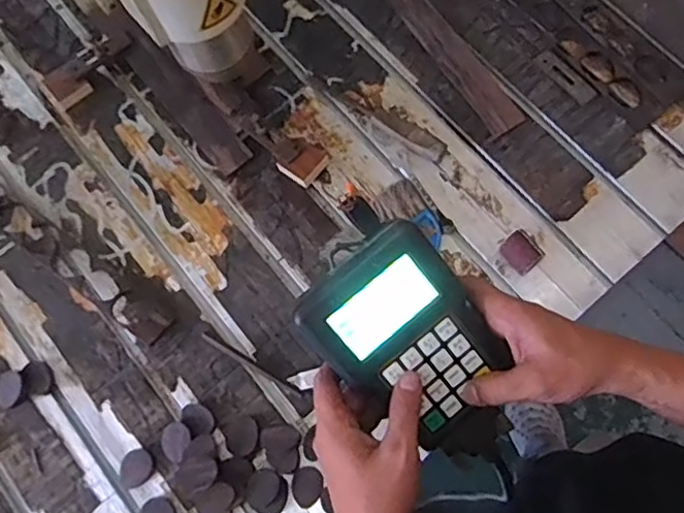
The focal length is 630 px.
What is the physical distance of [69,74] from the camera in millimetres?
910

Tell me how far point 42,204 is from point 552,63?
28.31 inches

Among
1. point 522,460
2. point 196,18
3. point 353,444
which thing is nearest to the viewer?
point 353,444

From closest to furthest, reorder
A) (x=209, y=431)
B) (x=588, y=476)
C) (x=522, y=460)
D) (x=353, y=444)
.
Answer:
(x=353, y=444)
(x=588, y=476)
(x=209, y=431)
(x=522, y=460)

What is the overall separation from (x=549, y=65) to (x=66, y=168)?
678mm

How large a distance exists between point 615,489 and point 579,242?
400 millimetres

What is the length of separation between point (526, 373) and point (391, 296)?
0.350ft

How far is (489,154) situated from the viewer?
835 mm

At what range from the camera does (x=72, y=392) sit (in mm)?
796

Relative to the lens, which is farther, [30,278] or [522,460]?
[522,460]

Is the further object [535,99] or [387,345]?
[535,99]

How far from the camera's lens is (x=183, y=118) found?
0.890m

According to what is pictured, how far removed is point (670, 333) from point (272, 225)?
1.103 meters

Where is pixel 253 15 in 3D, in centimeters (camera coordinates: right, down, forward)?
(-12.8, -35.4, 93.4)

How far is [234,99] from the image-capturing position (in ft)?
2.858

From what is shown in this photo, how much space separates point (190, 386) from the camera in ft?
2.561

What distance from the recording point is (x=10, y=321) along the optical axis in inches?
32.75

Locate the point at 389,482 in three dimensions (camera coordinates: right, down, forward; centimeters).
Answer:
(3.1, 14.3, 40.0)

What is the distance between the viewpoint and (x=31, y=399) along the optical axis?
0.798 m

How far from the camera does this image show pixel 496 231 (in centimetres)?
79.5

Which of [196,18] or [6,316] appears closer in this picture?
[196,18]

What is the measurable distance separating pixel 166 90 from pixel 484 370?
0.650 m

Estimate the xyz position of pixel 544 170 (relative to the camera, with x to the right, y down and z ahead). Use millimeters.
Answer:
(271, -114, 819)
